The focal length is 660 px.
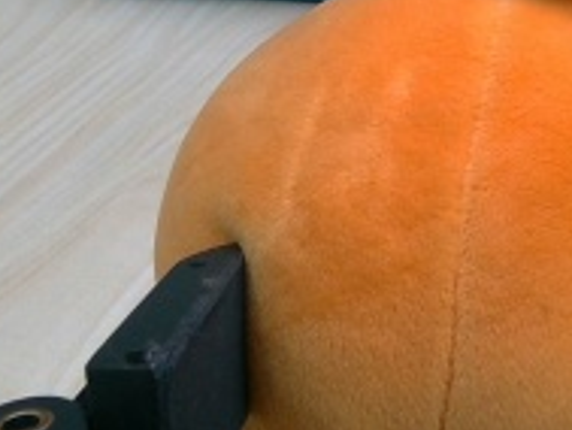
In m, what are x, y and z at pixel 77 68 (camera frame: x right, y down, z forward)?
(-0.081, -0.058, 0.282)

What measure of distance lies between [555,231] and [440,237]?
1.4 cm

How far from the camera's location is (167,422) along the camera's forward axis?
0.066m

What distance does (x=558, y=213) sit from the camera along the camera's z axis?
76mm

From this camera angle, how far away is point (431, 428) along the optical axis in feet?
0.245

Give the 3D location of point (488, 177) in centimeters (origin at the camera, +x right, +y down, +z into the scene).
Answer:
(2.4, -0.5, 7.7)

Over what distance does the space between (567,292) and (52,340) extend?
156mm

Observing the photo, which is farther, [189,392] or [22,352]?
[22,352]

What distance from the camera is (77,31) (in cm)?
30.1

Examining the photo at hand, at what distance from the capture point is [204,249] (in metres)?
0.094

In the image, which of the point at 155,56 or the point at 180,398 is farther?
the point at 155,56

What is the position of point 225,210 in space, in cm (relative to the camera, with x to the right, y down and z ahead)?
(-0.7, -0.1, 8.9)

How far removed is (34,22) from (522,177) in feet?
0.910

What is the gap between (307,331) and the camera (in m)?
0.081

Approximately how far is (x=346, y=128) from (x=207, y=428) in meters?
0.039

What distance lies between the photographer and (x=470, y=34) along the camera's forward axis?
0.271ft

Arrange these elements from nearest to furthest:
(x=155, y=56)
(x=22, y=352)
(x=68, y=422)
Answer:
(x=68, y=422), (x=22, y=352), (x=155, y=56)

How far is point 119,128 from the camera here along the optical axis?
255mm

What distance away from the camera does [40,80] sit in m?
0.278

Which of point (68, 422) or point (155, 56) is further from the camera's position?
point (155, 56)

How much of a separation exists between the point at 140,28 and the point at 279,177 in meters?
0.236

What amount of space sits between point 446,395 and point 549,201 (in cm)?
2.7

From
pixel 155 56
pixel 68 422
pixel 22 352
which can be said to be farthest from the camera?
pixel 155 56
